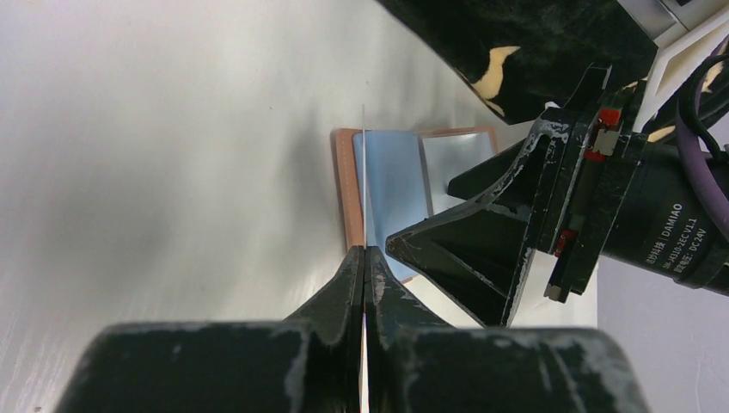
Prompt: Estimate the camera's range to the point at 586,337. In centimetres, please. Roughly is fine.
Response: Roughly 3cm.

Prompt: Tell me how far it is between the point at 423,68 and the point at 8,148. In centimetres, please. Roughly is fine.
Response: Roughly 26cm.

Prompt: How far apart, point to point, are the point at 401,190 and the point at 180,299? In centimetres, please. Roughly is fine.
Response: Roughly 14cm.

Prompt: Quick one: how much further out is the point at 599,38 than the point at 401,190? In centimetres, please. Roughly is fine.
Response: Roughly 8cm.

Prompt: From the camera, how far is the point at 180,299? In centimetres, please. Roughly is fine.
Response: Roughly 15cm.

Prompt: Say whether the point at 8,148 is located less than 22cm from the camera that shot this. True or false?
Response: True.

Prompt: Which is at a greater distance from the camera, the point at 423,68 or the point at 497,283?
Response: The point at 423,68.

